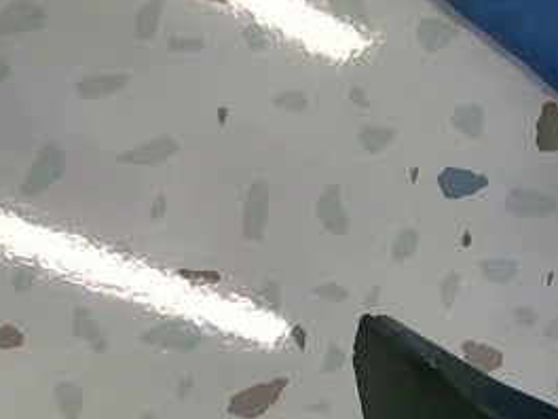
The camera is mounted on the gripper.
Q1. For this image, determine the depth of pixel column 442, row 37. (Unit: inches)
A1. Roughly 10.8 inches from the viewpoint.

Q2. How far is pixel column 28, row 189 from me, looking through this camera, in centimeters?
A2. 23.9 centimeters, roughly.

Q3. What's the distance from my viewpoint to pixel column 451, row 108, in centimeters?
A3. It's 28.3 centimeters away.

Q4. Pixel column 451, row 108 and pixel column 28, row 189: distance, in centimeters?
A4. Best guess: 14.1 centimeters.

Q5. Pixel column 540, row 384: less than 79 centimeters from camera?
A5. yep

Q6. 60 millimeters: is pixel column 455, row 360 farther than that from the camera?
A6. yep

